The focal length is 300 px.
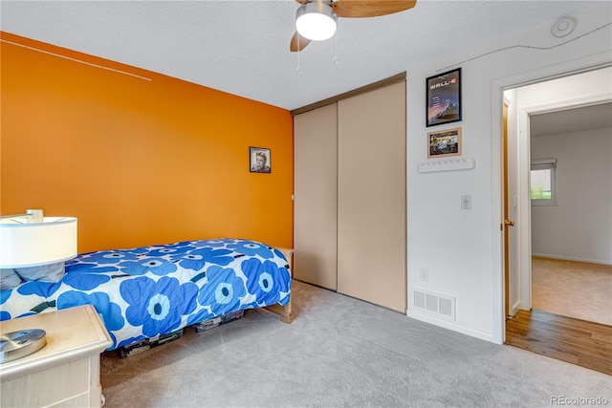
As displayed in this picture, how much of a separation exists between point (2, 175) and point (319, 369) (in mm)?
2766

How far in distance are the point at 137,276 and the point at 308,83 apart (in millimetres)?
2524

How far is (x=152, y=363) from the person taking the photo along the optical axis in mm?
2055

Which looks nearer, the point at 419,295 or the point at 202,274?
the point at 202,274

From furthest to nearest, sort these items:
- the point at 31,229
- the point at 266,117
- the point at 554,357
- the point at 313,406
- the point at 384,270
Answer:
the point at 266,117 → the point at 384,270 → the point at 554,357 → the point at 313,406 → the point at 31,229

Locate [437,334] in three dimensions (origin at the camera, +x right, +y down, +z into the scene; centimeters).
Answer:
(111, 111, 252)

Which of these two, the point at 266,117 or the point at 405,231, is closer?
the point at 405,231

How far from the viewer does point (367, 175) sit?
3.31 meters

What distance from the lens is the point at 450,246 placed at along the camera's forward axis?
265 centimetres

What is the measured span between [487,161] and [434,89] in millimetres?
826

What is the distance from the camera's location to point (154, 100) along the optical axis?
3.01m

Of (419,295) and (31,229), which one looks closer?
(31,229)

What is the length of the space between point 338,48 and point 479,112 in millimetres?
1288

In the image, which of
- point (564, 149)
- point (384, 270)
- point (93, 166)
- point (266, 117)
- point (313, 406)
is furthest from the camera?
point (564, 149)

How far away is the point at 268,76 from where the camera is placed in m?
3.11

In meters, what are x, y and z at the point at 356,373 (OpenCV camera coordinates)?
(0.33, 1.11, 1.96)

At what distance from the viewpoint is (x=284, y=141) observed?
13.7ft

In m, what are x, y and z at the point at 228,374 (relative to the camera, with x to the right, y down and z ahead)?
(-0.51, 1.12, 1.95)

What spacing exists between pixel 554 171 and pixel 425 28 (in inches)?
210

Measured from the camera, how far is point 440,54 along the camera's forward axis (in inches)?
104

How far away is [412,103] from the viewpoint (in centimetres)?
290

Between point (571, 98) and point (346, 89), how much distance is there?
2160 millimetres

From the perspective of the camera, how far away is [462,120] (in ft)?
8.42
